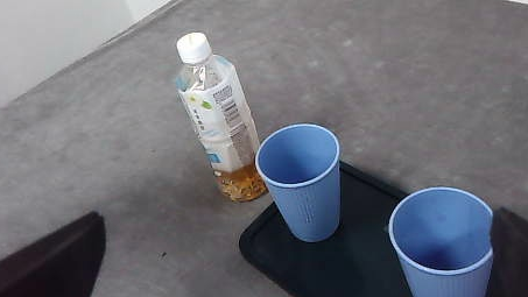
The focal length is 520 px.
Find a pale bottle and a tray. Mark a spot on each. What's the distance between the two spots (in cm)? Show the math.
Pale bottle: at (216, 120), depth ≈ 53.7 cm
Tray: at (358, 290), depth ≈ 50.1 cm
Difference in the image plane ≈ 21.4 cm
Depth difference = 53.7 - 50.1 = 3.6 cm
Distance = √(difference in the image plane² + depth difference²) = √(21.4² + 3.6²) = 21.7 cm
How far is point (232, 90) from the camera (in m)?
0.536
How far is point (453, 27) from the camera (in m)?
0.792
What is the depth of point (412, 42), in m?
0.784
